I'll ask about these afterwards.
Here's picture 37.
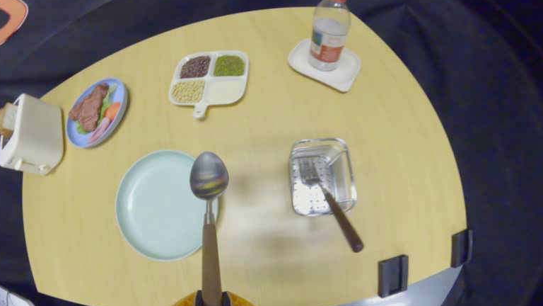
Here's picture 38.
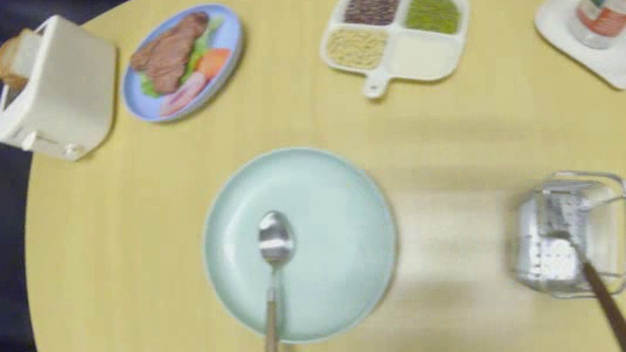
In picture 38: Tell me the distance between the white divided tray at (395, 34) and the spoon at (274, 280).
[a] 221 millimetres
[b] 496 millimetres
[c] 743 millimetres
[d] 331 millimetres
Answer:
[d]
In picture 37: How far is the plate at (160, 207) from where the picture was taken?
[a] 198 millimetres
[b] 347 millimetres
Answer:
[b]
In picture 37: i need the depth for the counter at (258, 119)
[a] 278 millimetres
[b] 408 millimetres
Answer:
[b]
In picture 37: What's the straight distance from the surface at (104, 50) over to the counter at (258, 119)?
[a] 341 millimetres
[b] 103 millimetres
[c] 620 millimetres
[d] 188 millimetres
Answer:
[c]
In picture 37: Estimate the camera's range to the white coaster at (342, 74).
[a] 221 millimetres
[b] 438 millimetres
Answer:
[b]
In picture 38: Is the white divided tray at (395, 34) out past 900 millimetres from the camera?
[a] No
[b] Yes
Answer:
[a]
